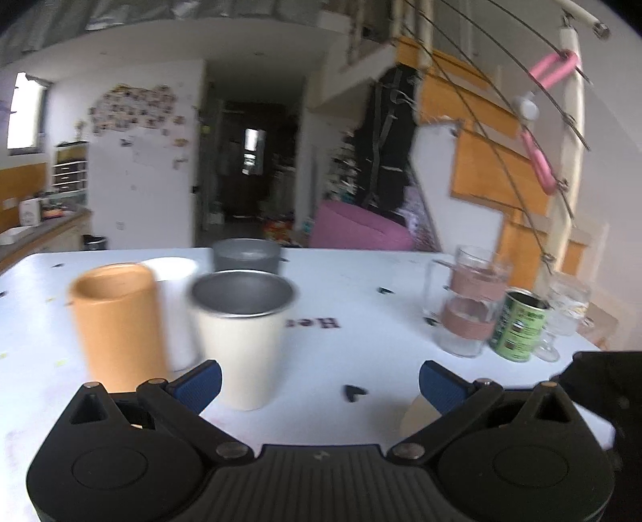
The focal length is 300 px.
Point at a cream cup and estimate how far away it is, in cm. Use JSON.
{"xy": [240, 333], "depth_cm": 19.6}
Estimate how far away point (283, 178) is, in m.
3.649
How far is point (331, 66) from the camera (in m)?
1.791
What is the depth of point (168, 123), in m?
2.200
